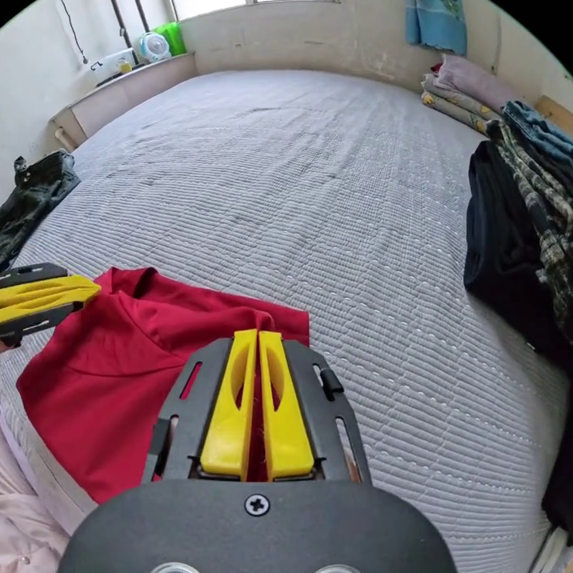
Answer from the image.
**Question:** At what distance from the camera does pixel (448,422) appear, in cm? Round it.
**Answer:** 17 cm, roughly.

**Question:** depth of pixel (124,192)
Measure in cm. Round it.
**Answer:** 40 cm.

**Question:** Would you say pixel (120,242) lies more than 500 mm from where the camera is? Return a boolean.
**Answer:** false

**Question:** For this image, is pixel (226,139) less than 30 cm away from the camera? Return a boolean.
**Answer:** false

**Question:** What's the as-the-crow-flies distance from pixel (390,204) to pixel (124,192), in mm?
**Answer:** Best guess: 529 mm.

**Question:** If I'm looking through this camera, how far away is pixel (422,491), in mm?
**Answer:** It's roughly 136 mm from the lens.

